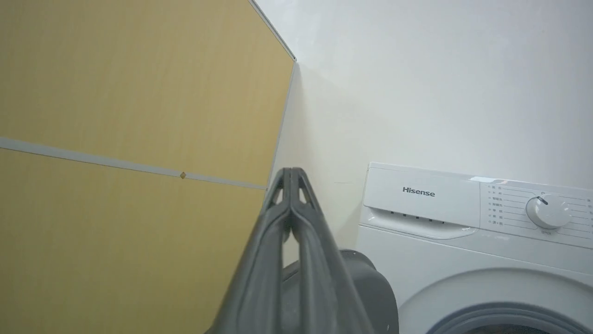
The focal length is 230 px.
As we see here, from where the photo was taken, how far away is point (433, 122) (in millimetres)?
933

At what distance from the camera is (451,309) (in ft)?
1.244

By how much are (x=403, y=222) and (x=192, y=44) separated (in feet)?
2.433

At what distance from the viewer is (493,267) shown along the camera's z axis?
0.361m

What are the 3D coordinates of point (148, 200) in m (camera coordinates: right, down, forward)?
(-0.413, 0.111, 0.635)

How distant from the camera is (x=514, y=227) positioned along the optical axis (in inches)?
14.41

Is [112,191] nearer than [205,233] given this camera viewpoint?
Yes

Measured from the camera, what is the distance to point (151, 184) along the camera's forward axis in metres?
0.637

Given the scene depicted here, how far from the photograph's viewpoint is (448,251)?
1.279 feet

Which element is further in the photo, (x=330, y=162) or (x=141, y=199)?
(x=330, y=162)

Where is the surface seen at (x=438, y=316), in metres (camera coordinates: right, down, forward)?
(0.250, 0.272, 0.385)

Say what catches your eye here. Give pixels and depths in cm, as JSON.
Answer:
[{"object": "yellow panel wall", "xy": [116, 116], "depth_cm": 53.5}]

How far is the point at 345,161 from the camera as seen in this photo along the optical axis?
105.0 cm

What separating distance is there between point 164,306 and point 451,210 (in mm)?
868

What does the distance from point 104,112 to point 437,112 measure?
1.118m

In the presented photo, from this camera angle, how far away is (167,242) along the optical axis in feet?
2.323

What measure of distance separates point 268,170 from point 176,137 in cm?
55.9
